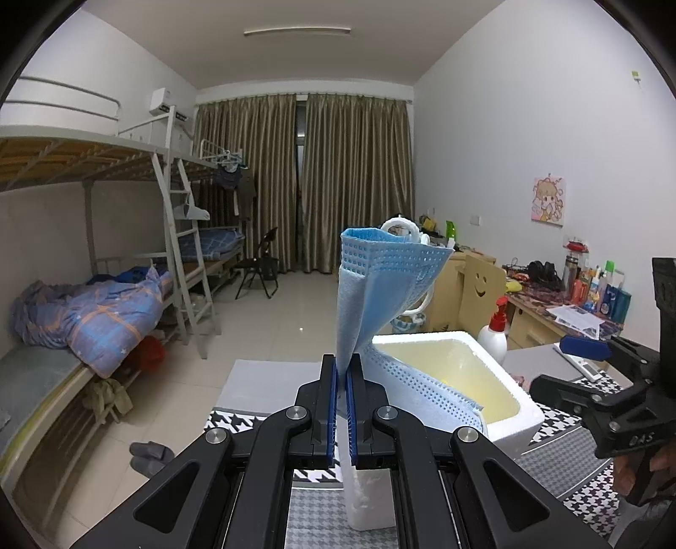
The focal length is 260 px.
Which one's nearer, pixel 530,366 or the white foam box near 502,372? The white foam box near 502,372.
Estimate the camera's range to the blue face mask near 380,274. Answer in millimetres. Approx. 87 millimetres.
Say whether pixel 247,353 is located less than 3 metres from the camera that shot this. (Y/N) Y.
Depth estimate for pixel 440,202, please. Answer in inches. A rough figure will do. Approx. 107 inches.
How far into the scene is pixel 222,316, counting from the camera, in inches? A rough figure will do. Approx. 92 inches.
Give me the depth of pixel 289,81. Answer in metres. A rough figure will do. Approx. 2.81 metres.
